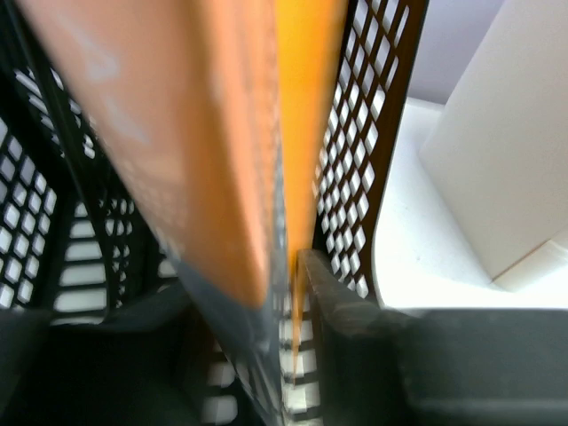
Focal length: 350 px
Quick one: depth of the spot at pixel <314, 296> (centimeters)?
9.1 centimeters
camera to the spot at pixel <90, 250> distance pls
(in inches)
12.2 inches
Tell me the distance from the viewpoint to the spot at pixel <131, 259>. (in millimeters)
281 millimeters
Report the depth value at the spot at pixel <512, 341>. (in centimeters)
3.1 centimeters
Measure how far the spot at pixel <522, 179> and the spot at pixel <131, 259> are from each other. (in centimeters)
32.4 centimeters
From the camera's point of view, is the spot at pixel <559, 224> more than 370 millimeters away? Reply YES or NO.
NO
